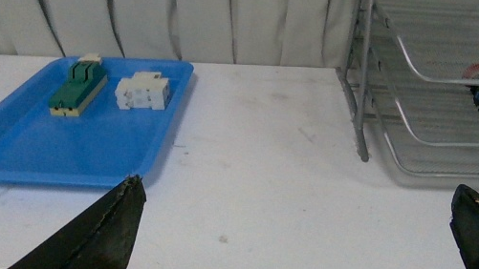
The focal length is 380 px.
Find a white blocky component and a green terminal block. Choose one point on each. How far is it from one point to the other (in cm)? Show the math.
White blocky component: pixel (145, 90), depth: about 57.9 cm
Green terminal block: pixel (88, 78), depth: about 61.3 cm
Difference across the image: about 10.5 cm
Depth difference = 61.3 - 57.9 = 3.4 cm
Total distance = sqrt(difference across the image^2 + depth difference^2) = sqrt(10.5^2 + 3.4^2) = 11.0 cm
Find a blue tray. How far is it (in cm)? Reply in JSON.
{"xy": [20, 143], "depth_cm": 53.3}
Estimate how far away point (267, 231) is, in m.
0.417
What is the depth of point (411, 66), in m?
0.367
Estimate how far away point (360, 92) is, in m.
0.536
